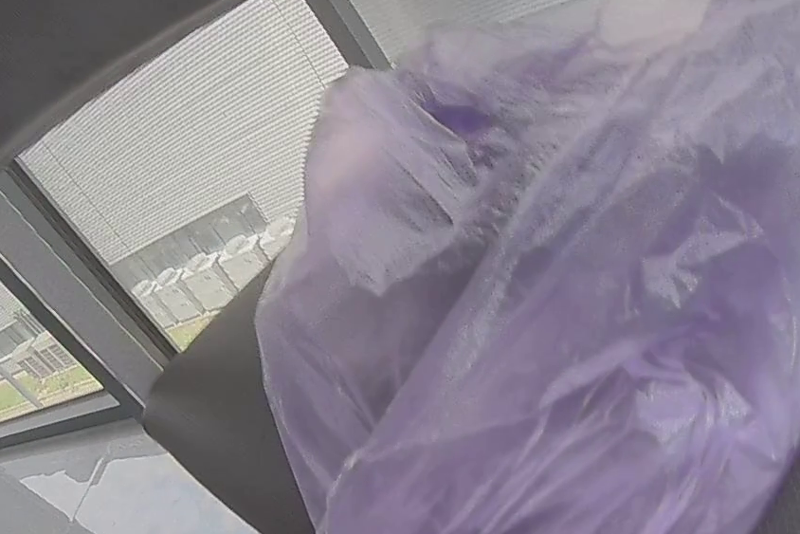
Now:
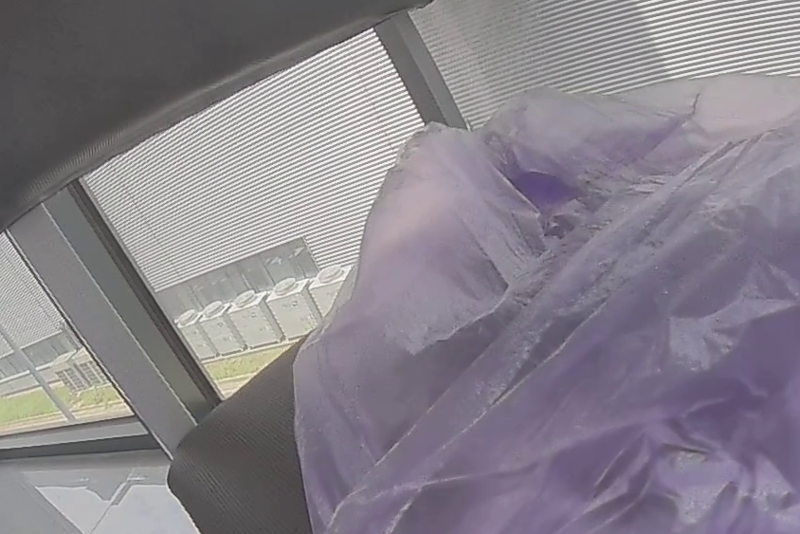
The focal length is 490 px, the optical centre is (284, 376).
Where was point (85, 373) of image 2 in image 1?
[47, 359]
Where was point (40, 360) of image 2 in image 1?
[0, 353]
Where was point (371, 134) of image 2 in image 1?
[300, 83]
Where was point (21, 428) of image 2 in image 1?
out of view
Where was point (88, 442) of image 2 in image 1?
[61, 422]
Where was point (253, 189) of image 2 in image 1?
[192, 150]
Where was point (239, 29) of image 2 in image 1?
out of view
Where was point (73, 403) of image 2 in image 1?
[39, 391]
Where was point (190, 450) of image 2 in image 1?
[160, 401]
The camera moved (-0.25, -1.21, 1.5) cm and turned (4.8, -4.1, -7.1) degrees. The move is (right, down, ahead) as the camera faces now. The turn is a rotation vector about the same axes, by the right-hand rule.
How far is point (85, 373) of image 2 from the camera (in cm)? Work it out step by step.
Match in image 1: (47, 359)
Lens distortion: too large to triangulate
Depth ≈ 131.8 cm
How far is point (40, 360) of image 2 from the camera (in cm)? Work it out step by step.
Match in image 1: (0, 353)
Lens distortion: too large to triangulate
Depth ≈ 136.6 cm
